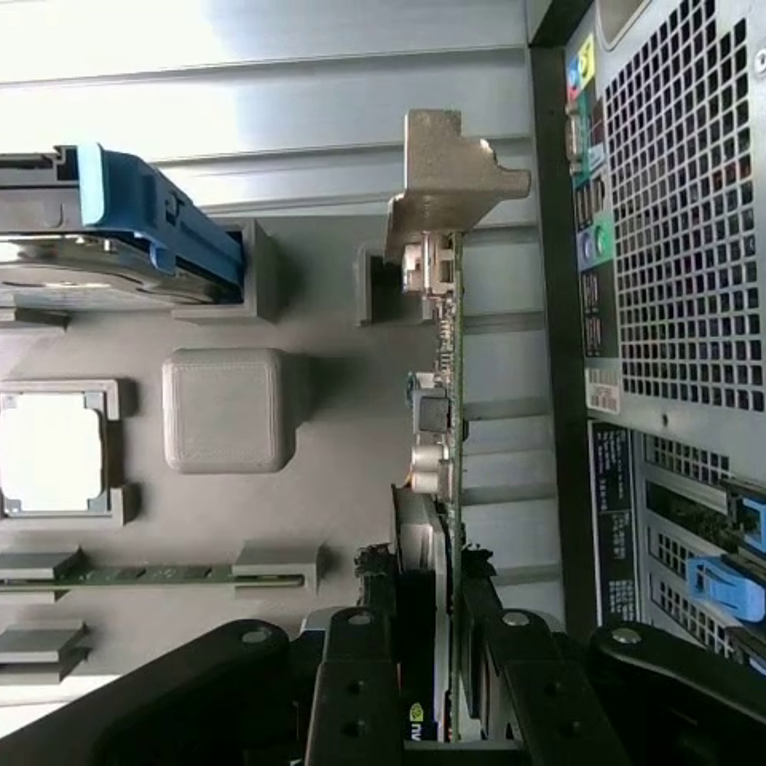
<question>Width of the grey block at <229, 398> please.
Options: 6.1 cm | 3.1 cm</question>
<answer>3.1 cm</answer>
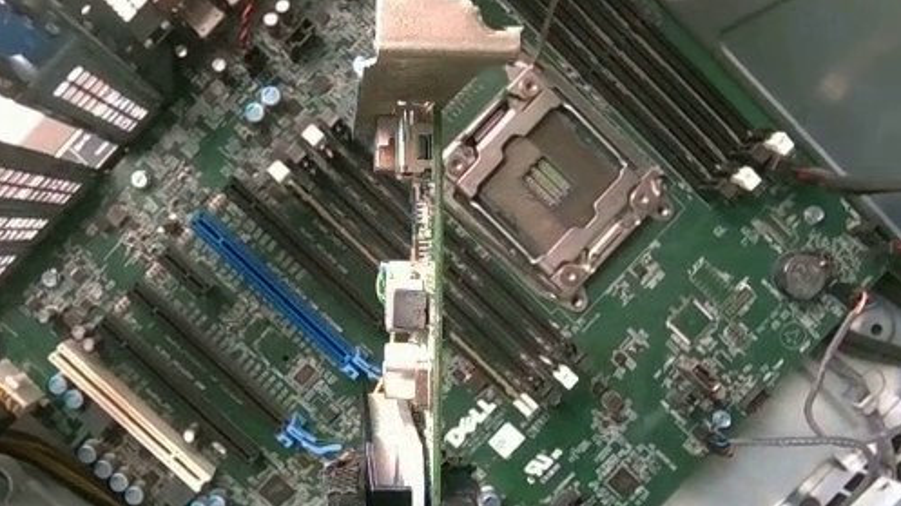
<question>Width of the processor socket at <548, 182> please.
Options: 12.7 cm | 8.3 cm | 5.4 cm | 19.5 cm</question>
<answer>8.3 cm</answer>
